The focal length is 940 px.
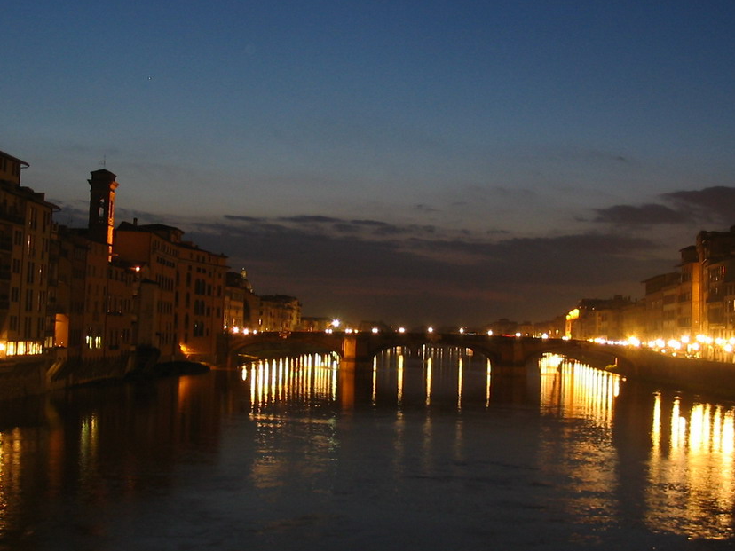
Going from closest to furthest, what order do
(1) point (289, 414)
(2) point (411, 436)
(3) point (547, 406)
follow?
(2) point (411, 436) → (1) point (289, 414) → (3) point (547, 406)

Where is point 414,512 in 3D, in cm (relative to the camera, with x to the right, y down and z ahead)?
(136, 693, 2760)

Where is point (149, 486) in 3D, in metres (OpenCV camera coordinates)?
(-7.07, 6.86, 30.46)

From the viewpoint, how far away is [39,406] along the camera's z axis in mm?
52982

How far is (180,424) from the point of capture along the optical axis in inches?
1912

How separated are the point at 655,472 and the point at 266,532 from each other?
1790cm

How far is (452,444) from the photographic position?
4301 cm

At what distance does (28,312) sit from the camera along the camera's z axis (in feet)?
185

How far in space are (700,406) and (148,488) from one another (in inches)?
1861

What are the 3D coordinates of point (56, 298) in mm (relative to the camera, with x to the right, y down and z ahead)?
(-21086, 1566, 63343)

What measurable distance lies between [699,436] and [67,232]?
4525 cm

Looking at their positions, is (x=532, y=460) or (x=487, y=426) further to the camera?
(x=487, y=426)

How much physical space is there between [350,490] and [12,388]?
3065cm

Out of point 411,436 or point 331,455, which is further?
point 411,436

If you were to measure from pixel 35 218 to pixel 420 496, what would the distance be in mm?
36784

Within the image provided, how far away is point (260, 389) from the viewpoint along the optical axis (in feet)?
254

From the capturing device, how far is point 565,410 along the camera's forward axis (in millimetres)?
64702

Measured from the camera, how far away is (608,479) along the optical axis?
34232mm

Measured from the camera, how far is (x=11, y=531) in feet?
78.4

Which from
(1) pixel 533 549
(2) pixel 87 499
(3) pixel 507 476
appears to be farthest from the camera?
(3) pixel 507 476

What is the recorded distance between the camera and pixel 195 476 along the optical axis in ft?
107

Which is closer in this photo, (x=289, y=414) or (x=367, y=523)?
(x=367, y=523)

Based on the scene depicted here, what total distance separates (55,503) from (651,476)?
21.2 m
